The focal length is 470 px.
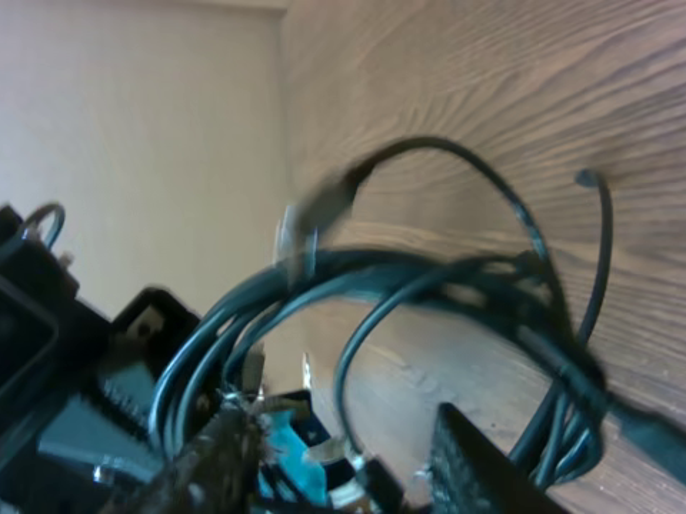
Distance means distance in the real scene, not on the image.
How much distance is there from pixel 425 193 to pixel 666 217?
0.808 ft

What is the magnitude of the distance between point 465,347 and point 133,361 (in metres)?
0.317

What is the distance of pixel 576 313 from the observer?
30.3cm

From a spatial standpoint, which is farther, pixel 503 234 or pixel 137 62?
pixel 137 62

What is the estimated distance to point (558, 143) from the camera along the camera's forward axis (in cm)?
30.1

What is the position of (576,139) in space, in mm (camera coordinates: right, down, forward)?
(147, -74, 288)

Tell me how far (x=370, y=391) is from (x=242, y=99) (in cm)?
60.5

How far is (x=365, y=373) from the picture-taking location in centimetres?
67.7

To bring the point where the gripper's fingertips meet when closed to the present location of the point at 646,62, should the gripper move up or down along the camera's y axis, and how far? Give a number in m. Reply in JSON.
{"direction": "up", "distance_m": 0.138}

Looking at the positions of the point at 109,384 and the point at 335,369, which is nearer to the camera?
the point at 109,384

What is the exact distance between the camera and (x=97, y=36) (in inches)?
31.46

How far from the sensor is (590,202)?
282 mm

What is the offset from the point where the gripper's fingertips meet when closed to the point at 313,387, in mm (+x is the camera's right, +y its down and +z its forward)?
(-61, 236, 868)

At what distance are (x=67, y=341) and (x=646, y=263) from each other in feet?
0.953

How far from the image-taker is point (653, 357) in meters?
0.255

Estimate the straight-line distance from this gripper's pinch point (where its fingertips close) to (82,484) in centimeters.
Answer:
15.8

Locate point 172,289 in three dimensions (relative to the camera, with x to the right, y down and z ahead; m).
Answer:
(-0.325, 0.061, 0.892)

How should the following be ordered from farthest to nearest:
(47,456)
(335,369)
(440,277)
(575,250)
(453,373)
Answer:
1. (335,369)
2. (453,373)
3. (575,250)
4. (47,456)
5. (440,277)

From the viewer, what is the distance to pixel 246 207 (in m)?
0.930

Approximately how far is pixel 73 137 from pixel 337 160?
48.5 cm

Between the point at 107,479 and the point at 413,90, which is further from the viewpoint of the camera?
the point at 413,90

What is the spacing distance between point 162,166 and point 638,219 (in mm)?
807

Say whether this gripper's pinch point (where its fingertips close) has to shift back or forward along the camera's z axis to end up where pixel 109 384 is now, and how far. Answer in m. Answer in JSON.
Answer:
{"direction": "forward", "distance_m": 0.083}

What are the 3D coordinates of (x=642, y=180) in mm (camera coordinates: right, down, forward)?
(164, -42, 249)

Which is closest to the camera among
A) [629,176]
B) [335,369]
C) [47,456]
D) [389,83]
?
[47,456]

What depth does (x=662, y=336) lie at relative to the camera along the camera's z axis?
0.249m

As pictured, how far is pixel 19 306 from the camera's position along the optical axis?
0.542 feet
